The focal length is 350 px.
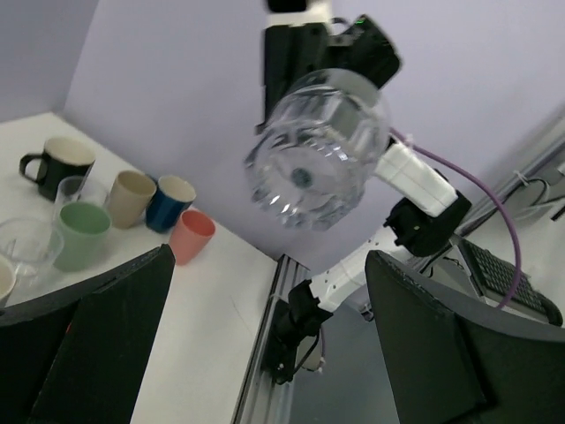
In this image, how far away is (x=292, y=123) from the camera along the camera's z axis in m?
0.190

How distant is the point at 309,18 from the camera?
1.004 ft

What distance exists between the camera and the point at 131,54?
0.814 meters

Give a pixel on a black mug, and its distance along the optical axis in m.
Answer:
(56,164), 0.603 m

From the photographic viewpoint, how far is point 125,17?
2.557 feet

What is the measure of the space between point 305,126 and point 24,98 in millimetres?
832

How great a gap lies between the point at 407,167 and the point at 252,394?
1.509ft

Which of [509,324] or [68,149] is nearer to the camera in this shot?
[509,324]

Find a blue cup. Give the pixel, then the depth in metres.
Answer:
[170,201], 0.710 metres

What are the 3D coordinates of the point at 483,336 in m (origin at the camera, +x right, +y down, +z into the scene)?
(0.037, 0.022, 0.063)

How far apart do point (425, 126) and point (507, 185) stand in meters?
0.235

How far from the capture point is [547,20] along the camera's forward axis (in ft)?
2.258

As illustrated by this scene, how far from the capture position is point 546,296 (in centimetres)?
102.6

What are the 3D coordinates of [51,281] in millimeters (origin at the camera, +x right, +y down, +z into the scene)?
(-367, 107, 547)

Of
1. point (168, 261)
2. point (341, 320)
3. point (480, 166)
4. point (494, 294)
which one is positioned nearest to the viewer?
point (168, 261)

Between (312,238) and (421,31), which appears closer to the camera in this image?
(421,31)

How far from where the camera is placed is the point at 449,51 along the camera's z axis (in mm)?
734

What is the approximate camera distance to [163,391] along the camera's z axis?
1.715 ft

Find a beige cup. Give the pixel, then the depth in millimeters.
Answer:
[132,196], 656 millimeters

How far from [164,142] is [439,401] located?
0.918 metres
